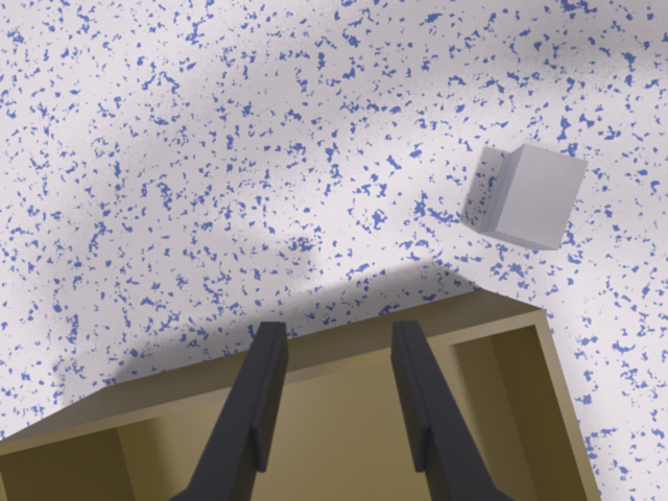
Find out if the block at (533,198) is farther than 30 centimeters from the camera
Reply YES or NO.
NO
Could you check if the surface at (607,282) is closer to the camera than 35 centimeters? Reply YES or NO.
YES
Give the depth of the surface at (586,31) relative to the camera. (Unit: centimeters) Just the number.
18.5
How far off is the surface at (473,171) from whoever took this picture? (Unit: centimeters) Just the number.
19.2
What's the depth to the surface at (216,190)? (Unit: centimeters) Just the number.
20.8
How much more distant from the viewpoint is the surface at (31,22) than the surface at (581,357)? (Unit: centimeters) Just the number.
3.7
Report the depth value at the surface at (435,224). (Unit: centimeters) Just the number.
19.4
